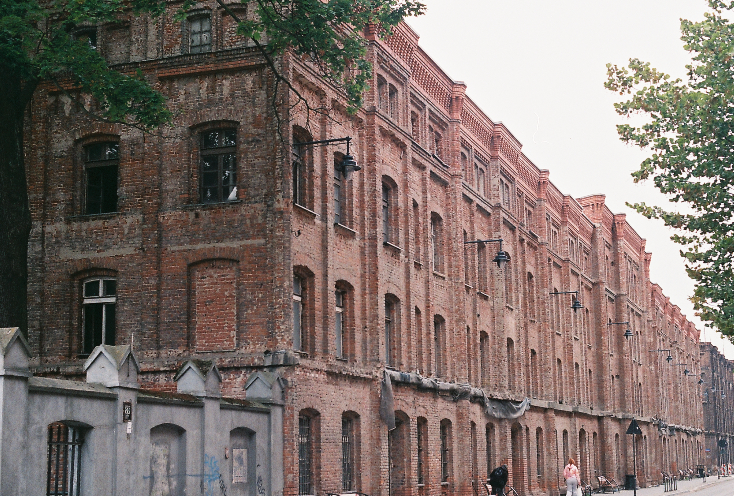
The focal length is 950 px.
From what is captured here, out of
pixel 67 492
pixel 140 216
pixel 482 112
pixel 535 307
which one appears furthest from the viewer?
pixel 535 307

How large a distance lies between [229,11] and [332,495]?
1100 centimetres

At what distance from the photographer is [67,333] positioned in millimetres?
22791

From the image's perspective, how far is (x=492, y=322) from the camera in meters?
37.0

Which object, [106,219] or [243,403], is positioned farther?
[106,219]

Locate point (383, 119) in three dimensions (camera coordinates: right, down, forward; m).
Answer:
(0.47, -3.68, 27.15)

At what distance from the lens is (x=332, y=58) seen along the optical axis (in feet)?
67.8

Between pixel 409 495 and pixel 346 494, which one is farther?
pixel 409 495

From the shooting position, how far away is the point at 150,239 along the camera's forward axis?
22246 millimetres

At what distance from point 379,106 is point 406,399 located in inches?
337

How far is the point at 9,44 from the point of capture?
18314 millimetres

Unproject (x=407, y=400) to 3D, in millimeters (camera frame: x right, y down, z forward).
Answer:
(1183, 4408, 27313)

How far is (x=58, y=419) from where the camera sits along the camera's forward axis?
543 inches

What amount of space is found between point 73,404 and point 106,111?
1111cm

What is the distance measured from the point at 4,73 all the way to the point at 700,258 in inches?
685

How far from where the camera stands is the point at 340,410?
23.2 m

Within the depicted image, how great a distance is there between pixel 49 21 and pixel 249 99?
6360mm

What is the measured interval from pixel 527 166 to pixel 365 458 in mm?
22231

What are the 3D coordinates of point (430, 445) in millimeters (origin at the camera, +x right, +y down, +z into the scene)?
(1941, 6053, 28922)

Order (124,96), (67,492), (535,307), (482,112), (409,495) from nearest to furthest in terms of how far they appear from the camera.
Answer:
(67,492)
(124,96)
(409,495)
(482,112)
(535,307)

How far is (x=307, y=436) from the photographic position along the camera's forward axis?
72.2ft

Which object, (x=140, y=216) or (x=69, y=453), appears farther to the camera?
(x=140, y=216)

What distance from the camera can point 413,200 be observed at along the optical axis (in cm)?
3009
